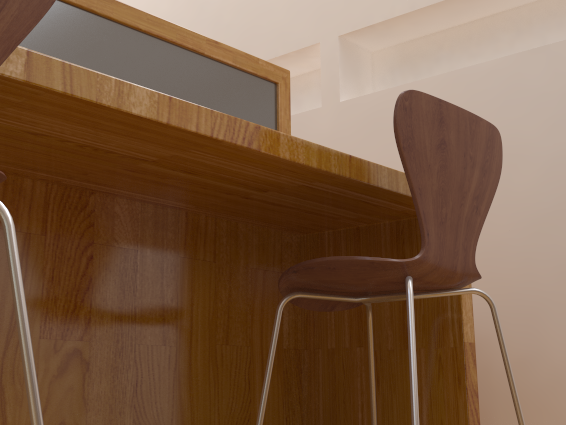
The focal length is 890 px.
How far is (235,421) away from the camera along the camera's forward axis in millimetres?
2015

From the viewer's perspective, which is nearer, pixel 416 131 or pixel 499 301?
pixel 416 131

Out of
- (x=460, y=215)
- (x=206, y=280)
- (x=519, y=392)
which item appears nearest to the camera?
(x=460, y=215)

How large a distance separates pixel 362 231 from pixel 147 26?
71cm

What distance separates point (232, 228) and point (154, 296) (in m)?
0.30

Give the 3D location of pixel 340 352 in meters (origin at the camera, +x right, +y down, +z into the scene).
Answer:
(0.14, 0.34, 2.15)

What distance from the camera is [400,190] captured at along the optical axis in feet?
6.03

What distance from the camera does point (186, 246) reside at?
1.97 meters

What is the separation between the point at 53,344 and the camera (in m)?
1.67

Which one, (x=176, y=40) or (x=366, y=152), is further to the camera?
(x=366, y=152)

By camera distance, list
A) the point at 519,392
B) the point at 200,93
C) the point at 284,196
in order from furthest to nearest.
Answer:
the point at 519,392, the point at 200,93, the point at 284,196

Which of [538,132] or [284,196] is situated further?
[538,132]

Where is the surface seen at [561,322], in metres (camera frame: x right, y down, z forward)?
(0.80, 0.31, 2.61)

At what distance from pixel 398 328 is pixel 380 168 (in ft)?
1.47

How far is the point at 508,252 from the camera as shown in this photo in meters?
2.75

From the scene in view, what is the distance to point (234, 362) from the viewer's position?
6.69ft

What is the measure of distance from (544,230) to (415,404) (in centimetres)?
136

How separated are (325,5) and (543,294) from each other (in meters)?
1.39

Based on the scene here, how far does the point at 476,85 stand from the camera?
2901 millimetres

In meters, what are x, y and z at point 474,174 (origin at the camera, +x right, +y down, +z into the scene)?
(0.37, -0.07, 1.72)

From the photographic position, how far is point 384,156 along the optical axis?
3.10 m

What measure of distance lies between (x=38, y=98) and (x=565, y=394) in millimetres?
1888

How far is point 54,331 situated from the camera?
1.67 metres
